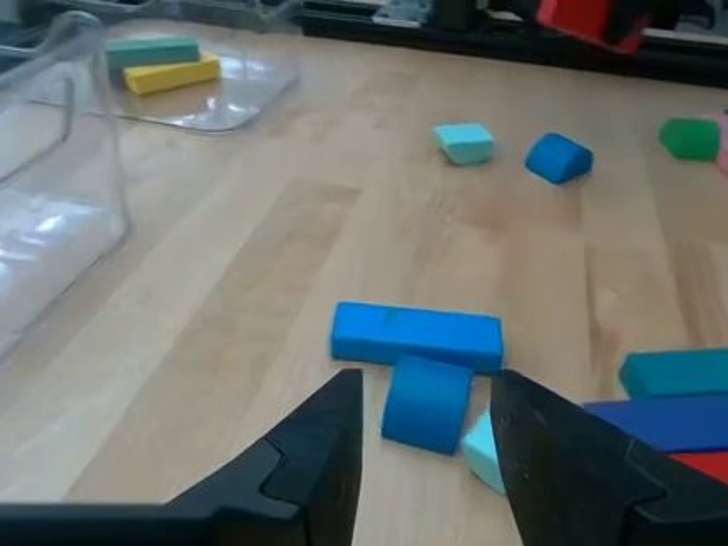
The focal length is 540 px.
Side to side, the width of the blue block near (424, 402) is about 3.2 cm.
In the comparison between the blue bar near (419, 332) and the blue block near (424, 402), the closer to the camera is the blue block.
